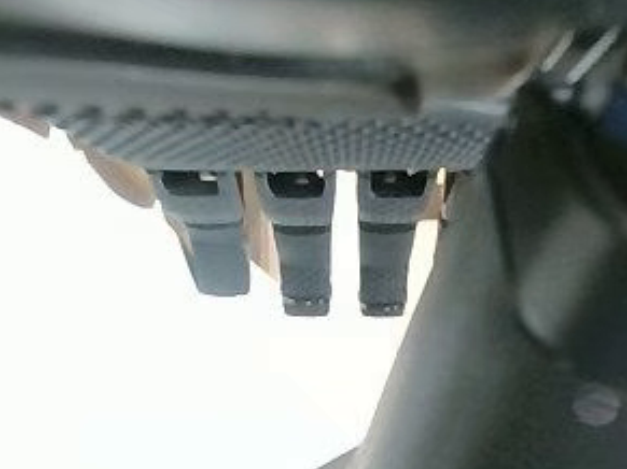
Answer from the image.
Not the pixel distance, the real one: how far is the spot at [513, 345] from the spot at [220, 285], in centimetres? About 9.4 cm, straight-line.
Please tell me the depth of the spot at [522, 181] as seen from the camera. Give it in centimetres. Depth: 5.9 cm.
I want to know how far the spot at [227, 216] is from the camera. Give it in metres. Somewhere near 0.126 m.
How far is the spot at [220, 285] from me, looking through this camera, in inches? It's roughly 5.7 in from the lens.
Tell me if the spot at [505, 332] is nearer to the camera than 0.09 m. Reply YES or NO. YES.
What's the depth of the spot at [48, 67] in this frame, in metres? Looks like 0.060 m.
